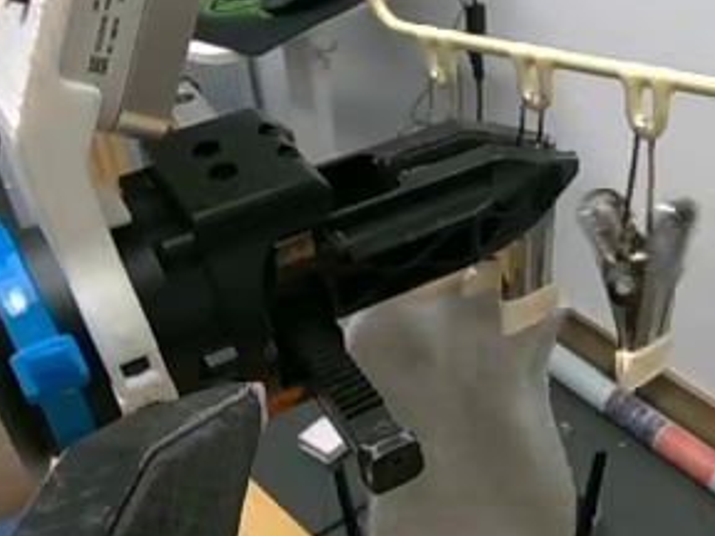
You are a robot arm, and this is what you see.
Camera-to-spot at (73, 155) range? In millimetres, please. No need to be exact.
around 187 mm

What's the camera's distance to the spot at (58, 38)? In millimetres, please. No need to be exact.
around 180 mm

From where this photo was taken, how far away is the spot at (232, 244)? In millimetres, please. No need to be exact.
around 203 mm

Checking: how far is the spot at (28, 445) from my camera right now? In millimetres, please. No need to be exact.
around 199 mm

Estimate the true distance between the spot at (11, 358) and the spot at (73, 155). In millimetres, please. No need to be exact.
around 39 mm

